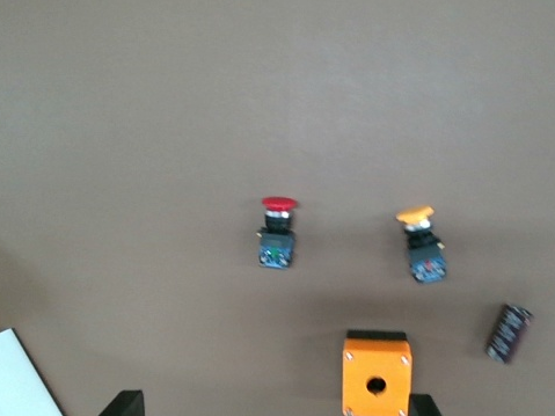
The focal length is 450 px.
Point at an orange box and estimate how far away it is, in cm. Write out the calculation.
Pixel: (378, 358)
Endpoints: (343, 374), (410, 376)
Size in the image = sqrt((410 - 343)^2 + (376 - 374)^2) = 67 px
True size: about 7.2 cm
Distance from the camera = focal length * true size / size in the image = 450 * 7.2 / 67 = 48.4 cm
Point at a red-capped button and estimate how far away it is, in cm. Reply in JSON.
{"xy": [275, 204], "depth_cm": 49.6}
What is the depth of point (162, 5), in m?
0.496
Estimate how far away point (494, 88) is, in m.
0.468
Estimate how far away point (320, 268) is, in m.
0.530
